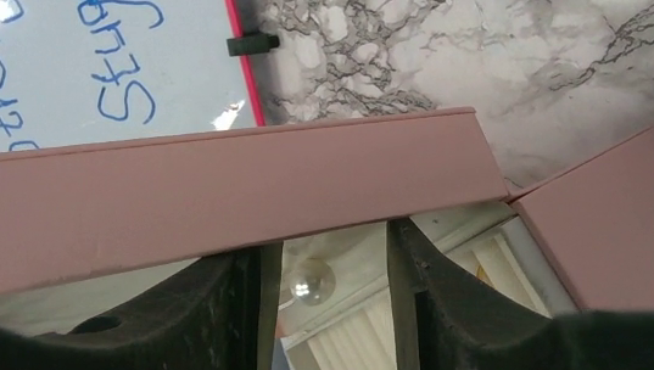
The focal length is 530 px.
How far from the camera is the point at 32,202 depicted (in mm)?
103

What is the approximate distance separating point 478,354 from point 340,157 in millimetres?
84

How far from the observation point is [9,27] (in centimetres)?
41.0

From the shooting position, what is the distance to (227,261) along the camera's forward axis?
0.11 m

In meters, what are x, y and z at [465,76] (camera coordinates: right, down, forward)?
(0.066, -0.052, 0.245)

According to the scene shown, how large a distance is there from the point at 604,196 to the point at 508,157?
9.0 cm

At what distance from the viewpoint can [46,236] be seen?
10.2 cm

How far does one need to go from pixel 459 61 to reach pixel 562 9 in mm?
59

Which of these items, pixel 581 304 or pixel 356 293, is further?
pixel 356 293

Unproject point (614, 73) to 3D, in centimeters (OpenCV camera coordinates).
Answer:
(10.4, -4.0, 18.4)

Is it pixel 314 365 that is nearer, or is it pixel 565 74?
pixel 565 74

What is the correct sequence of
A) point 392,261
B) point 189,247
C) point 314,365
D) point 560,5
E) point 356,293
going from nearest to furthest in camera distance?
point 189,247 < point 392,261 < point 560,5 < point 356,293 < point 314,365

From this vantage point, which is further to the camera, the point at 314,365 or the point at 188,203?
the point at 314,365

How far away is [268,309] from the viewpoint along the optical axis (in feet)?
0.42

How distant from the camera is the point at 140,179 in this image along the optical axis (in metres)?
0.11

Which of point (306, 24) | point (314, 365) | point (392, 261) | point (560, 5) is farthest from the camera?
point (306, 24)

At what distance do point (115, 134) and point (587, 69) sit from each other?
36.1 centimetres

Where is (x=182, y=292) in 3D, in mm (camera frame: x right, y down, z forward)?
(-24, 18, 90)

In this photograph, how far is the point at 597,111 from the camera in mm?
195

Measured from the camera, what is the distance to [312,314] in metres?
0.29

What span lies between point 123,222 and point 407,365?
6.2 cm

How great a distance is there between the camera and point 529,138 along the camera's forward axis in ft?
0.74

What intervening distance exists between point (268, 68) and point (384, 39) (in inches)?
5.91
